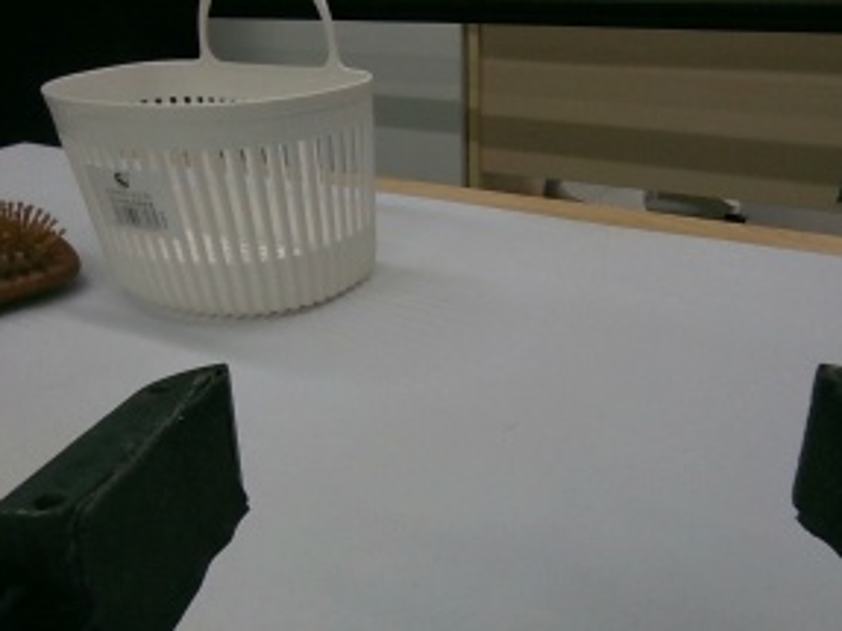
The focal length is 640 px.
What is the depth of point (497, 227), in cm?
41.1
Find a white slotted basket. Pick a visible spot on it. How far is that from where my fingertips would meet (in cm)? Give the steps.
Where the fingertips would meet: at (509, 389), depth ~ 11.2 cm
White slotted basket: at (221, 221), depth ~ 28.0 cm
Ahead = object depth - fingertip depth = 28.0 - 11.2 = 16.8 cm
Right of the fingertips ~ -11.3 cm
Down from the fingertips ~ -6.4 cm
Straight-line distance = sqrt(ahead**2 + right**2 + down**2) = sqrt(16.8**2 + (-11.3)**2 + (-6.4)**2) = 21.2 cm
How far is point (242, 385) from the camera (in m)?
0.260
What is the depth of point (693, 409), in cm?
24.3
